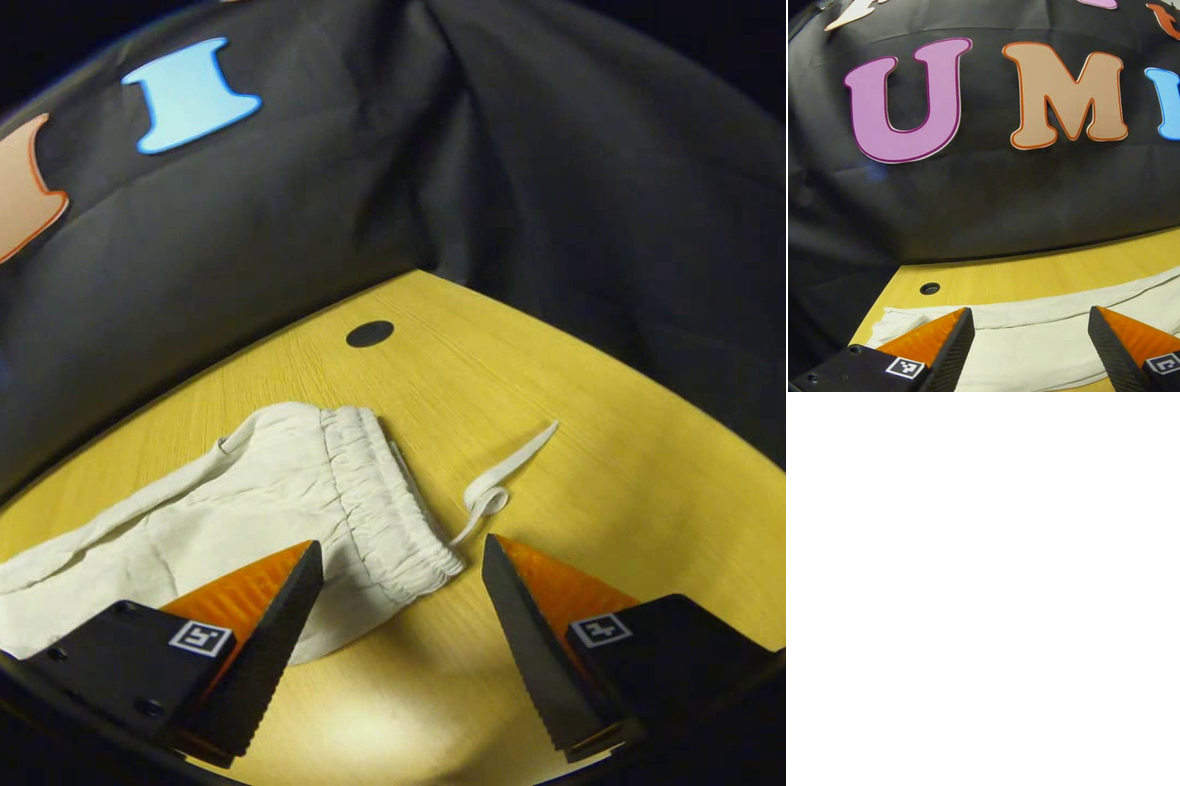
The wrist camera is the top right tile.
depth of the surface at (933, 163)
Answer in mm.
498 millimetres
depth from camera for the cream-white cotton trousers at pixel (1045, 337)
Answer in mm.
281 millimetres
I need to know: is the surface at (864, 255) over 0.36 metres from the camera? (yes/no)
yes
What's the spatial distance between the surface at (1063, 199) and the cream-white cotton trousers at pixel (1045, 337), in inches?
14.4 inches
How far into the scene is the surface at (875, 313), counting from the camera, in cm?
42.1 centimetres
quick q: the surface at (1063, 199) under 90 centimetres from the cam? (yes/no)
yes
